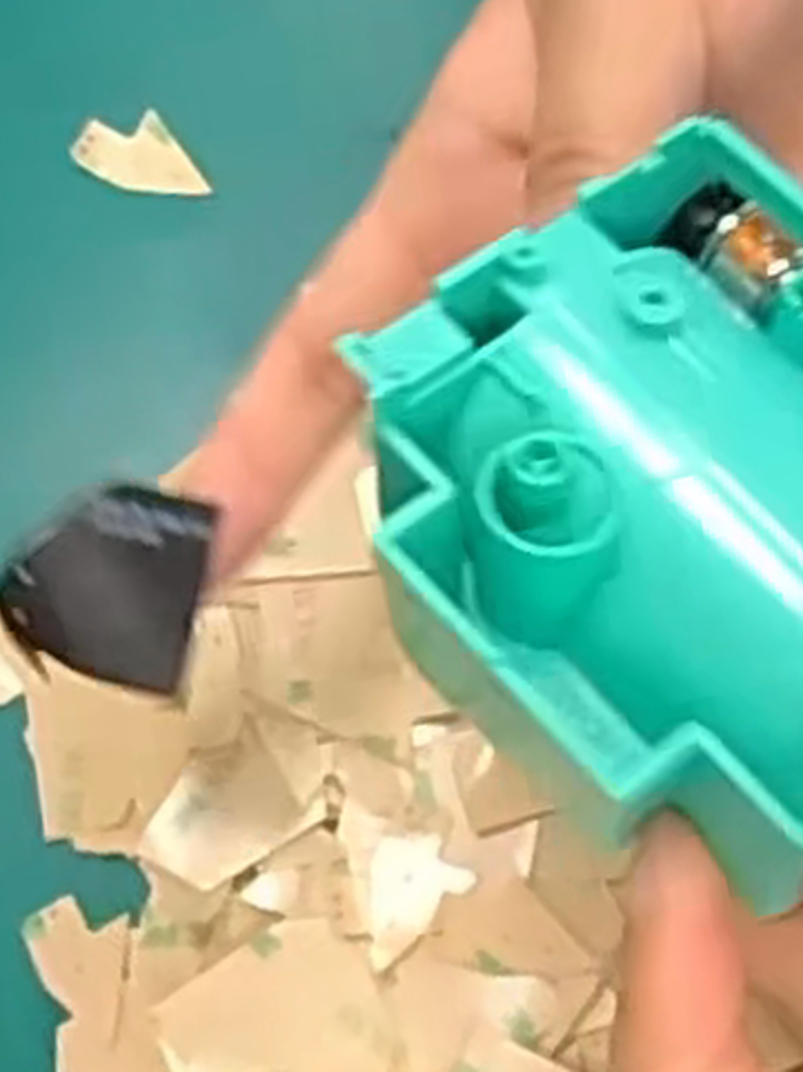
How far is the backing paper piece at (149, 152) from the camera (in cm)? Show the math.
Edge pixels: (68, 154), (195, 163)
Real span ≈ 2.4 cm
Span in pixels = √((195 − 68)² + (163 − 154)²) = 127 px
Focal length ≈ 1690 px
Depth = focal length × real span / span in pixels = 1690 × 2.4 / 127 = 31.9 cm
